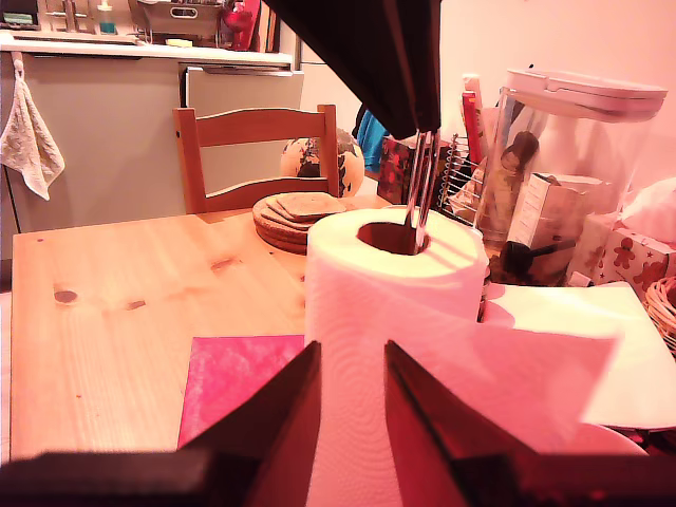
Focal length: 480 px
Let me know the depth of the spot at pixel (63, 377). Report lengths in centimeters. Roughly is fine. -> 45 centimeters
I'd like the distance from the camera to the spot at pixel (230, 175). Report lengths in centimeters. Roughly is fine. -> 193 centimeters
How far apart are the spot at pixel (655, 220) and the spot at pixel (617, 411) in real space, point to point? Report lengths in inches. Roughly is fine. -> 13 inches
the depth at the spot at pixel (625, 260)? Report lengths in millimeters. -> 580 millimeters
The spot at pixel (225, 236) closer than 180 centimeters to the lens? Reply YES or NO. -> YES
